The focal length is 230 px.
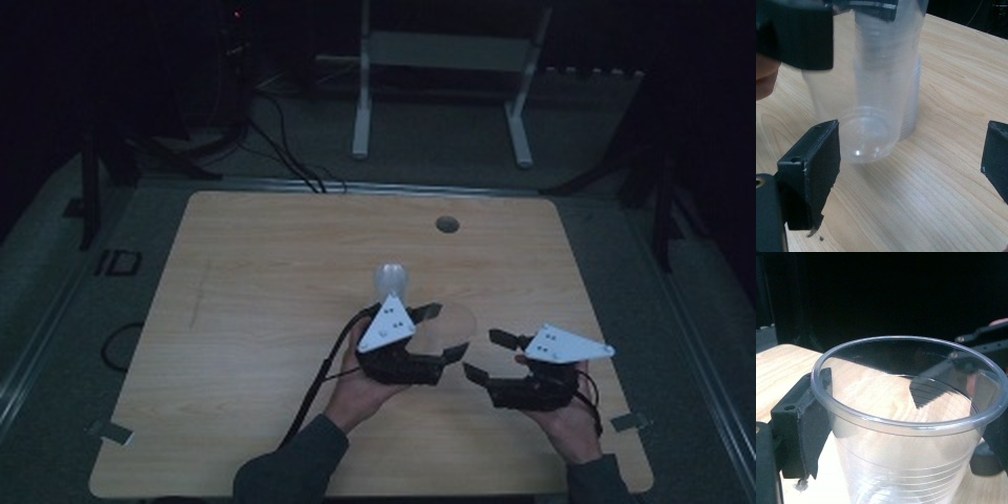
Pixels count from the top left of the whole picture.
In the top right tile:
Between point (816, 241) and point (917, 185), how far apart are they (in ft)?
0.348

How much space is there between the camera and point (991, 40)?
0.472 m

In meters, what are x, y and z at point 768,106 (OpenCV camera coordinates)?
(-0.162, -0.028, 0.332)

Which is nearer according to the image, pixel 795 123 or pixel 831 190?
pixel 831 190

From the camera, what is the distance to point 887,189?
0.230 meters

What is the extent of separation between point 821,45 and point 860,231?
6.75 inches

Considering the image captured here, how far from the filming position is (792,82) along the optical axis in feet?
1.237

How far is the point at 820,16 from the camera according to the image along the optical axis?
73mm

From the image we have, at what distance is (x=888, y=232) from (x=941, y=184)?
0.072m

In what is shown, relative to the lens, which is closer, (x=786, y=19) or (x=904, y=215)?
(x=786, y=19)

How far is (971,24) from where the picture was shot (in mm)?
1462

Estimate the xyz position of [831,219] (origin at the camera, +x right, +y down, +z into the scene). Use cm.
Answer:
(-4.6, 8.5, 21.0)

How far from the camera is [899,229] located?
0.201m

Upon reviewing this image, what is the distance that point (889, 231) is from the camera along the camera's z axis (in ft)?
0.656

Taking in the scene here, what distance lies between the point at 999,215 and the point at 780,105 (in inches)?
12.03

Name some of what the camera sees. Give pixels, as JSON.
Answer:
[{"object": "cup", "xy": [869, 119]}]

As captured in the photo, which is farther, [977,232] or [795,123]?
[795,123]

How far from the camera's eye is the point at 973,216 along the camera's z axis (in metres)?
0.206
